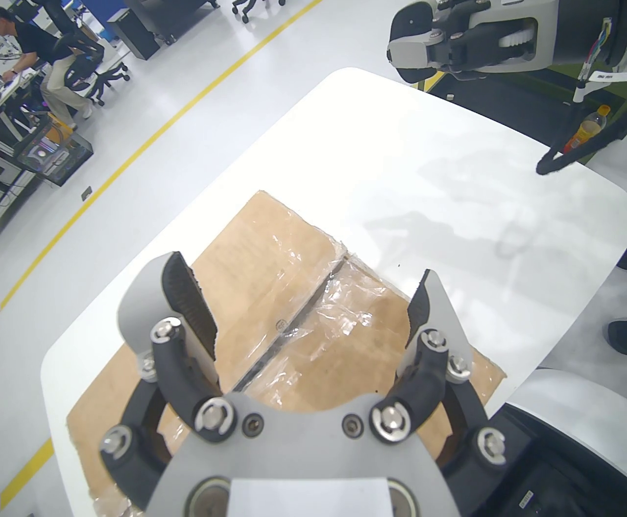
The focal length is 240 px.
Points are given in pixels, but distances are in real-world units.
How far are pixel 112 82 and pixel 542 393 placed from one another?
4.46 meters

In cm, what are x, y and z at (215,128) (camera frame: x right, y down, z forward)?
(-62.8, -93.1, 160.4)

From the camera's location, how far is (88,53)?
7.450ft

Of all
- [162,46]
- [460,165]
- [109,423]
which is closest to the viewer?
[109,423]

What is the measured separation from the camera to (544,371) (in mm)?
495

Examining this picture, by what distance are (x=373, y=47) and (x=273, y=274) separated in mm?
1860

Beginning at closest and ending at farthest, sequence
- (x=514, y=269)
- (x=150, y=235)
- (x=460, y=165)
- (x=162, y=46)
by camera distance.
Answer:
(x=514, y=269) → (x=460, y=165) → (x=150, y=235) → (x=162, y=46)

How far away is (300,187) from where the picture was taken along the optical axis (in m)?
0.44

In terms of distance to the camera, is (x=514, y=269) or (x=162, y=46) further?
(x=162, y=46)

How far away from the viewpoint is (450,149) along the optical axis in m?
0.37

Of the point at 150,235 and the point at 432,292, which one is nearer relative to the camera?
the point at 432,292

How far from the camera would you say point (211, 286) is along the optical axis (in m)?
0.22

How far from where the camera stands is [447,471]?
0.06 meters

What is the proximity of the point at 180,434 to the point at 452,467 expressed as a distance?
0.20 m

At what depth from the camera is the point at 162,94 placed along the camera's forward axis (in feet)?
6.86

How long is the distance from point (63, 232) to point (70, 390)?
2.06m

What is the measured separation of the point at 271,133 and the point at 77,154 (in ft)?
8.71

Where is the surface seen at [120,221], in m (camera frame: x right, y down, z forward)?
(-1.287, -0.276, 1.572)

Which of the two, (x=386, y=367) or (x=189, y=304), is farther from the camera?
(x=386, y=367)

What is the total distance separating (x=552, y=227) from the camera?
0.940 feet

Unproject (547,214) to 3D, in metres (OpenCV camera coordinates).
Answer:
(0.326, -0.062, 0.292)

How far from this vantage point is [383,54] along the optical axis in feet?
4.39

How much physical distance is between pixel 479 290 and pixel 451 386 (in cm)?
26.9
